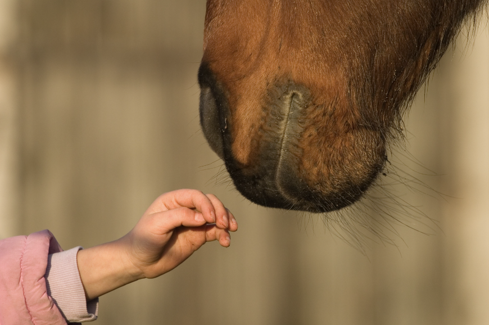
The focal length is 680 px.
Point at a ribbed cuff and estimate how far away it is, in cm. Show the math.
Location: (69, 287)
Opposite edges: (55, 253), (82, 321)
Size in the image = sqrt((82 - 55)^2 + (321 - 253)^2) = 73 px
True size: about 7.2 cm
Depth = focal length * true size / size in the image = 680 * 7.2 / 73 = 67.1 cm
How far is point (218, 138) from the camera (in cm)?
66.4
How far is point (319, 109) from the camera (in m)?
0.625
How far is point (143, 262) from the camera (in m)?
0.667
